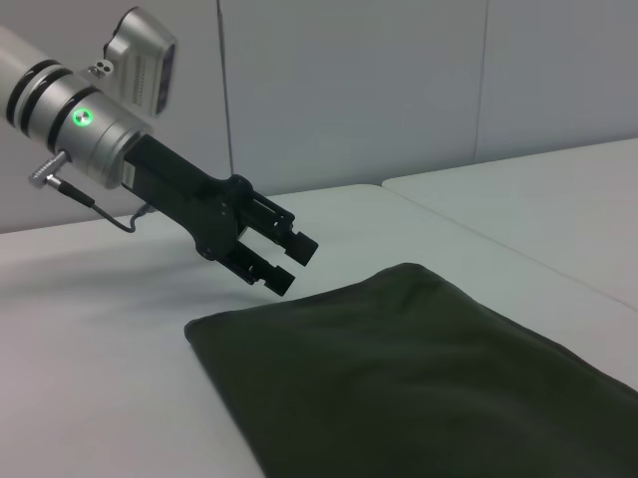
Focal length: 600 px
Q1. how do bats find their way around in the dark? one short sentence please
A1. most bats make high-pitched sounds and listen for the echoes.

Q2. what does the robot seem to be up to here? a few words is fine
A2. handling or folding a cloth

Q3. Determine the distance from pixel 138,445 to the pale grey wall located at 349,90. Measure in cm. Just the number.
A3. 58.3

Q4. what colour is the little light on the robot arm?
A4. the little light on the arm is green.

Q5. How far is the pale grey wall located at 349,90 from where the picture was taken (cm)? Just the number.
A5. 81.9

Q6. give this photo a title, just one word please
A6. robotics

